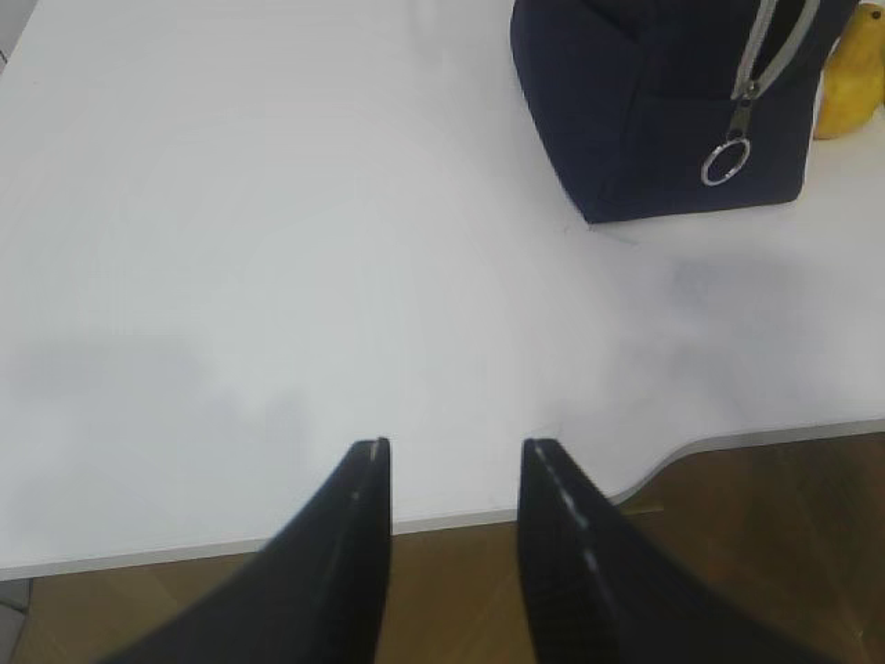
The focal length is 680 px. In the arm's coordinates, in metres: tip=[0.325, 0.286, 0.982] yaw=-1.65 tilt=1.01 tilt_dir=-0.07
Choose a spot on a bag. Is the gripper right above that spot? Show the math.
Bag: at (664, 104)
Where the gripper would land: below the picture
Offset right in the picture ≈ 0.088 m
Offset up in the picture ≈ 0.202 m
Picture right, in the arm's axes = (cos(yaw), sin(yaw)) = (cos(-1.65), sin(-1.65)) = (-0.079, -0.997)
Picture up, in the arm's axes = (-sin(yaw), cos(yaw)) = (0.997, -0.079)
Move = offset right × picture right + offset up × picture up = 0.088 × (-0.079, -0.997) + 0.202 × (0.997, -0.079) = (0.194, -0.104) m
New position = tip + move = (0.325, 0.286) + (0.194, -0.104) = (0.519, 0.182) m
Distance to move = √(0.194² + (-0.104)²) = 0.220 m
Lined up (within 0.02 m)? 0.220 ≥ 0.02, so no
